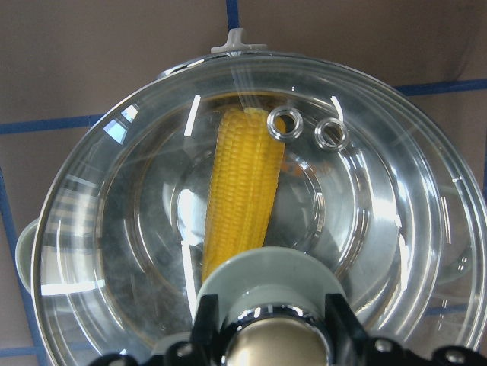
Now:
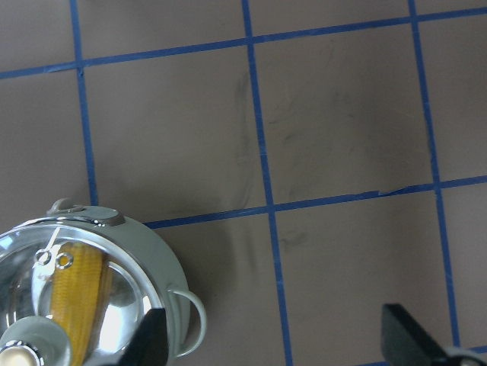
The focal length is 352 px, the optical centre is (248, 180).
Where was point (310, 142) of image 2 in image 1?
out of view
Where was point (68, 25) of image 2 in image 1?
out of view
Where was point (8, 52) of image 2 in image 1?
out of view
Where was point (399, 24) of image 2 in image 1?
out of view
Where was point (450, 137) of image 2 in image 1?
out of view
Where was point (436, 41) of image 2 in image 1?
out of view
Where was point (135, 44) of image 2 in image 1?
out of view
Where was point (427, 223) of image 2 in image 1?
out of view
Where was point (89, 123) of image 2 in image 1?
out of view
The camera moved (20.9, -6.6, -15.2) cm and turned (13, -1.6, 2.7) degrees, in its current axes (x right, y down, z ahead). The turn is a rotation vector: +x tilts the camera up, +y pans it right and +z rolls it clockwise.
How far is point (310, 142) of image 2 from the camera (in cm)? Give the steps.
In image 1: out of view, so can't triangulate
Depth ~ 49.0 cm
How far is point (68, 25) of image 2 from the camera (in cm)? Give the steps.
In image 1: out of view, so can't triangulate
Depth ~ 48.9 cm
